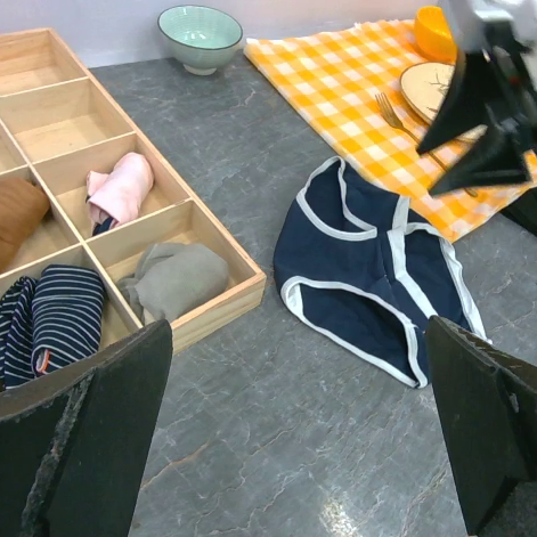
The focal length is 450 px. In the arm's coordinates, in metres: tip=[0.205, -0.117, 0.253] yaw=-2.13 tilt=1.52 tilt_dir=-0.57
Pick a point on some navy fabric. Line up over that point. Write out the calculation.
Navy fabric: pixel (368, 292)
Going straight down, the gripper lands at: (243, 486)
Gap right in the image ≈ 0.111 m
Gap up in the image ≈ 0.183 m
Image right, in the arm's axes = (cos(yaw), sin(yaw)) = (cos(-2.13), sin(-2.13)) = (-0.531, -0.848)
Image up, in the arm's axes = (-sin(yaw), cos(yaw)) = (0.848, -0.531)
Move = gap right × image right + gap up × image up = 0.111 × (-0.531, -0.848) + 0.183 × (0.848, -0.531) = (0.096, -0.191) m
Goal = tip + move = (0.205, -0.117) + (0.096, -0.191) = (0.301, -0.308) m
Distance to move = √(0.096² + (-0.191)²) = 0.214 m
Lined up before moving (within 0.02 m)? 0.214 ≥ 0.02, so no
